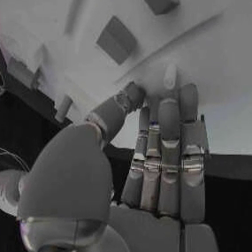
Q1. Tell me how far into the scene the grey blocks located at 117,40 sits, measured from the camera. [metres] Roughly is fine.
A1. It's about 0.06 m away.

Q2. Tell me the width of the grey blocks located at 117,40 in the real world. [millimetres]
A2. Probably around 22 mm.

